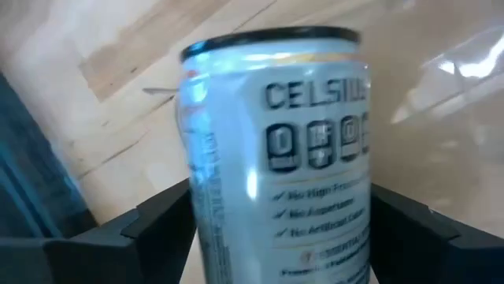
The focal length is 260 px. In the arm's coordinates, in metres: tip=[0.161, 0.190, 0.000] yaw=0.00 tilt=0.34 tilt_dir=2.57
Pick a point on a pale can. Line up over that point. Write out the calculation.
Pale can: at (276, 166)
Spot straight below the gripper: (277, 188)
Error right in the picture ~ 0.009 m
Error up in the picture ~ 0.022 m
Picture right, in the arm's axes = (cos(yaw), sin(yaw)) = (cos(0.00), sin(0.00)) = (1.000, 0.000)
Picture up, in the arm's axes = (-sin(yaw), cos(yaw)) = (0.000, 1.000)
Move = error right * picture right + error up * picture up = 0.009 * (1.000, 0.000) + 0.022 * (0.000, 1.000) = (0.009, 0.022) m
Goal = tip + move = (0.161, 0.190) + (0.009, 0.022) = (0.170, 0.212) m
Length of the move = sqrt(0.009**2 + 0.022**2) = 0.024 m
Lined up before the move (within 0.02 m)? 0.024 >= 0.02, so no
